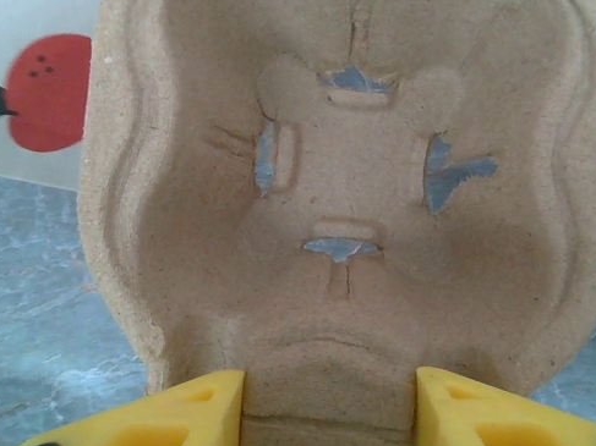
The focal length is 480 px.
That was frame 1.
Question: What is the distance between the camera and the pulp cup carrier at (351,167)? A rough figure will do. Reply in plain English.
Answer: Somewhere near 14 centimetres.

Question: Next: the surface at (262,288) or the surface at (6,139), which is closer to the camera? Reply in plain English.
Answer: The surface at (262,288), I think.

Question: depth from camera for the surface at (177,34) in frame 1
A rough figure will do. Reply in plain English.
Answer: Depth: 10 centimetres.

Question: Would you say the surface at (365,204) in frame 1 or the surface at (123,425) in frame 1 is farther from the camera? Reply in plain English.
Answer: The more distant is the surface at (365,204) in frame 1.

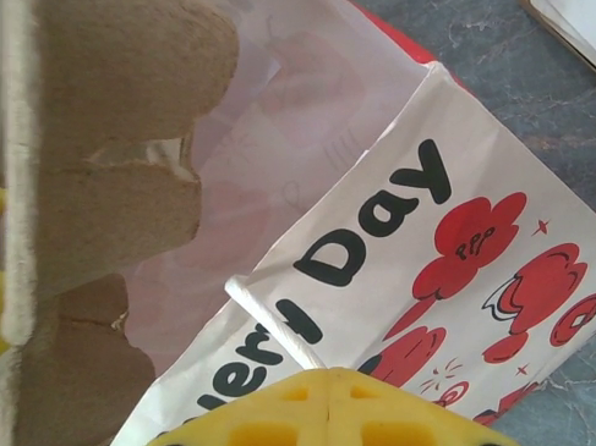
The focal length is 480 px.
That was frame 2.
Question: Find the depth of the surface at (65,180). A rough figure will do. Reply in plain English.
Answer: I'd estimate 9 centimetres.

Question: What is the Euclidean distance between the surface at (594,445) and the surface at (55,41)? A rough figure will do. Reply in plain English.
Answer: My estimate is 32 centimetres.

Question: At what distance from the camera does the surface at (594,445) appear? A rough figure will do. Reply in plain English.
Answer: Estimated at 26 centimetres.

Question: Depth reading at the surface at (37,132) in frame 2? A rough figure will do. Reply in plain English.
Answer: Roughly 8 centimetres.

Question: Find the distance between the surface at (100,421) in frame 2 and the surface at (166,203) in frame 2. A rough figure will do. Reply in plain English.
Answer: approx 7 centimetres

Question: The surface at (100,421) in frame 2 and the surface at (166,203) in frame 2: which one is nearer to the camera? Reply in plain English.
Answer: That's the surface at (166,203) in frame 2.

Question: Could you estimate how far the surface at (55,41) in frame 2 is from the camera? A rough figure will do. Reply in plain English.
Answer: 8 centimetres.

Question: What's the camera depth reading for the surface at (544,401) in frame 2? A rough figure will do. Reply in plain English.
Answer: The surface at (544,401) in frame 2 sits about 29 centimetres away.

